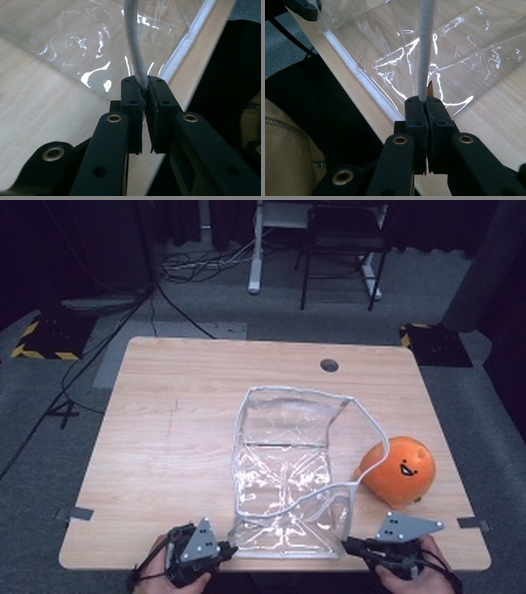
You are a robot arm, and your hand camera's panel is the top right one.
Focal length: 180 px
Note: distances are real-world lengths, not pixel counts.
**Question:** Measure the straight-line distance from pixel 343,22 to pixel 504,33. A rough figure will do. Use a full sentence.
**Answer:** A string stretched from pixel 343,22 to pixel 504,33 would measure 21 cm.

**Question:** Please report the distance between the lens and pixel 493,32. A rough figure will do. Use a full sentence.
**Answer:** By my estimate, pixel 493,32 is 20 cm from the camera.

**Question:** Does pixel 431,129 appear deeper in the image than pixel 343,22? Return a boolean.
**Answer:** False

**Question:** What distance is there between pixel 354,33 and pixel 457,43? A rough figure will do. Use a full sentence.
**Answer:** Between pixel 354,33 and pixel 457,43, the distance is 13 cm.

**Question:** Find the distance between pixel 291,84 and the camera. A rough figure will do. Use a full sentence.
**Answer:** The distance between the lens and pixel 291,84 is 31 cm.

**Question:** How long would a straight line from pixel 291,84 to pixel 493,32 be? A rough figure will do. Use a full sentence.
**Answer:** In the real scene, pixel 291,84 and pixel 493,32 are separated by 32 cm, point to point.

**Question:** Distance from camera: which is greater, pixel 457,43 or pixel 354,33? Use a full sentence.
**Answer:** Depth comparison of pixel 457,43 and pixel 354,33: the farther is pixel 354,33.

